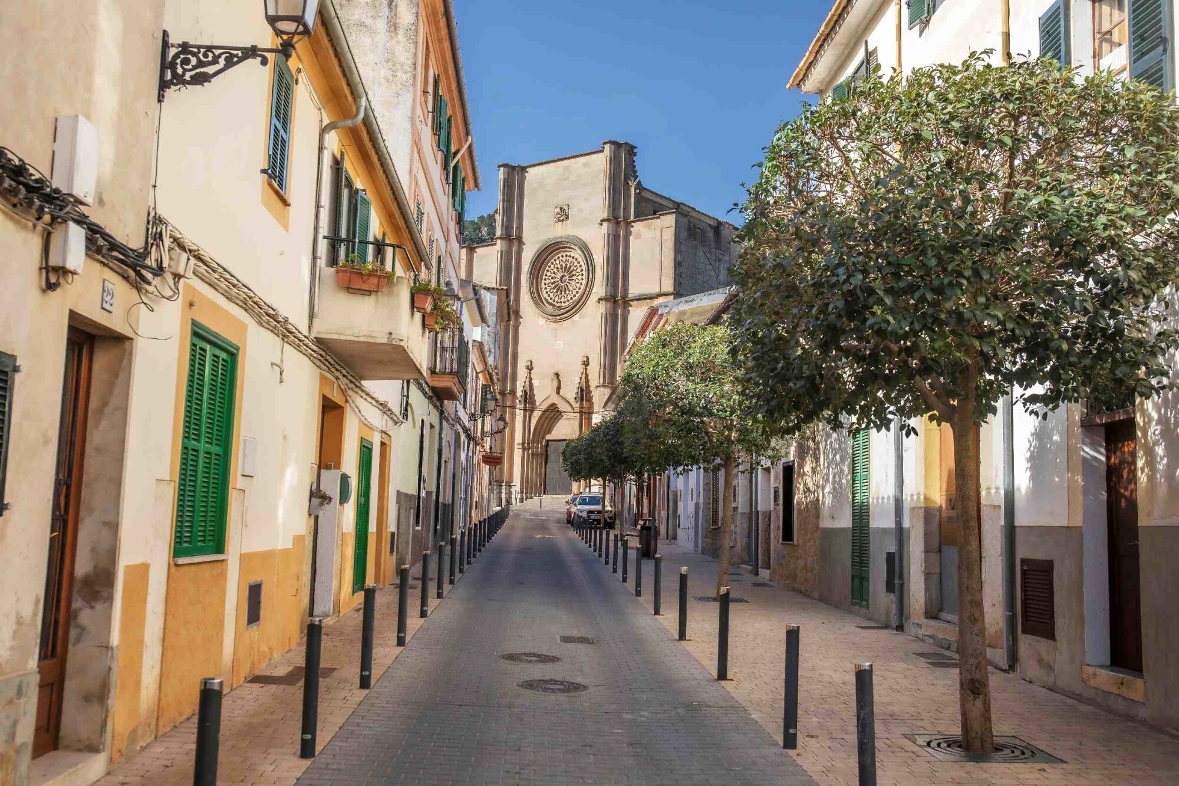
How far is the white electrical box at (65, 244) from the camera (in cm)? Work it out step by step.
Opposite edges: (70, 221), (70, 273)
Actual size ≈ 25.0 cm
Size in the image = 273 − 221 = 52 px
Focal length ≈ 1060 px
Depth = focal length × actual size / size in the image = 1060 × 25.0 / 52 = 509.6 cm
